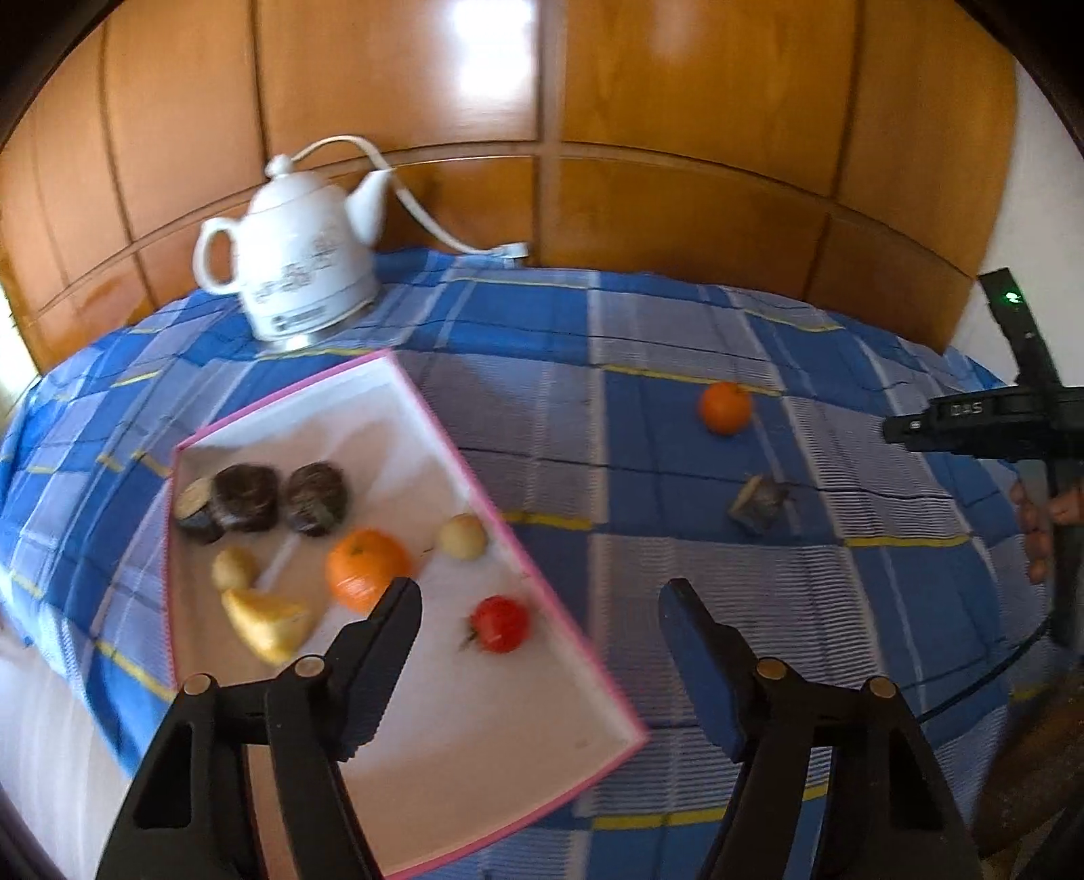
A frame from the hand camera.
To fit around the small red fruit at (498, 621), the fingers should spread 1.0 inches.
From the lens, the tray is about 5.9 inches away.
